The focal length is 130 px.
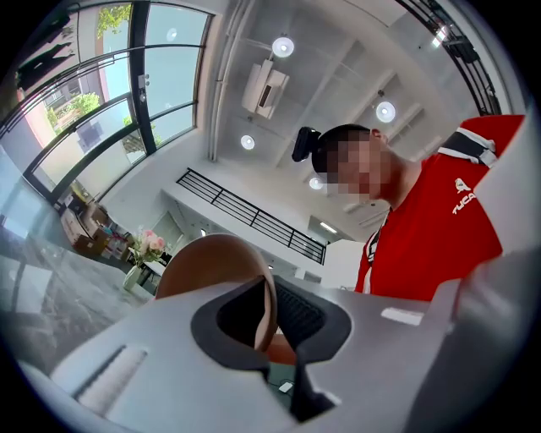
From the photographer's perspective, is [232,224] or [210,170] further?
[210,170]

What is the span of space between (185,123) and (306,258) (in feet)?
19.76

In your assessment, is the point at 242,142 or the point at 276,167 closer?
the point at 242,142

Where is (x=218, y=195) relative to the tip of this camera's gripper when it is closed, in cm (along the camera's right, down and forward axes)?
(-165.3, -66.1, 408.4)

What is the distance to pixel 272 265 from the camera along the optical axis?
5.17m

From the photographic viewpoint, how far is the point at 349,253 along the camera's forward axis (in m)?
3.46

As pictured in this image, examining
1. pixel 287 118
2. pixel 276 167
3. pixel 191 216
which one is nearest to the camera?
pixel 287 118

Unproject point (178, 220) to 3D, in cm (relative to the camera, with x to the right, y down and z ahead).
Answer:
(-405.7, 31.6, 523.0)

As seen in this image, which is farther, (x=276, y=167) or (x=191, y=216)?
(x=276, y=167)

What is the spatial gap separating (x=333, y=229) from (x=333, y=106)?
5.16 m

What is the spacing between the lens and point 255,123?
434.3 centimetres

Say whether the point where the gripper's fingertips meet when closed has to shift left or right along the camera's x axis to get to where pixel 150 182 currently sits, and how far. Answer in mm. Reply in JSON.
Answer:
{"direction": "left", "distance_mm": 3256}

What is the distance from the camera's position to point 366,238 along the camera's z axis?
6126mm

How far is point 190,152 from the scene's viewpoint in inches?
149.39

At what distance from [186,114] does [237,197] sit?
10.517ft

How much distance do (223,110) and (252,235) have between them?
4.48 meters

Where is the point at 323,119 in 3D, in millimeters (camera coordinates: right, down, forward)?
(1969, -3264, 3632)

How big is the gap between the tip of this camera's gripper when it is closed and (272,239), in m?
4.06

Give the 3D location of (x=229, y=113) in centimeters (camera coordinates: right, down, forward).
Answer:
(-144.8, -390.7, 414.3)

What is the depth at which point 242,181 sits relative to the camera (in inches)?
191.33

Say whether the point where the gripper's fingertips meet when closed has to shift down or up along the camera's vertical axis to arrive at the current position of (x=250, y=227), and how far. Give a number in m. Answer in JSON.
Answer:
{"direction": "down", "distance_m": 0.378}

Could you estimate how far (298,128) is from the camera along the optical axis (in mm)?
4030

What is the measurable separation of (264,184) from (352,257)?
4.11 metres

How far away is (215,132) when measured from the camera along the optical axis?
12.602 feet

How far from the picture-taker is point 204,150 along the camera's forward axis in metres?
4.45

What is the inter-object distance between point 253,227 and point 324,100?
191.13 inches

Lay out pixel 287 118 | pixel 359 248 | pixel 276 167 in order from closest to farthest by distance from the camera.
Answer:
pixel 359 248 → pixel 287 118 → pixel 276 167
